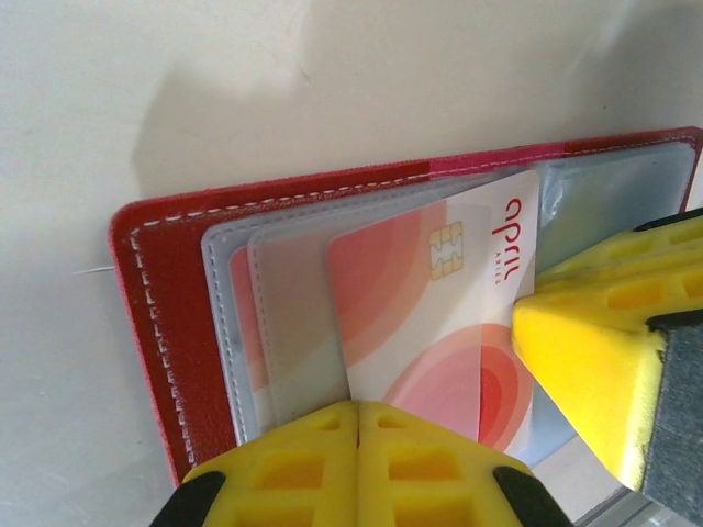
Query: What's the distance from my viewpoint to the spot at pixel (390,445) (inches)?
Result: 2.8 inches
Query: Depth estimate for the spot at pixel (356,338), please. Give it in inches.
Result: 3.4 inches
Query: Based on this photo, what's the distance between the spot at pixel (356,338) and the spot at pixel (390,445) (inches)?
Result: 0.9 inches
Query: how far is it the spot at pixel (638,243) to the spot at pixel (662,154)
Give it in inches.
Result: 1.3 inches
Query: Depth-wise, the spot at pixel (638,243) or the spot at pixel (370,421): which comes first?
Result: the spot at pixel (370,421)
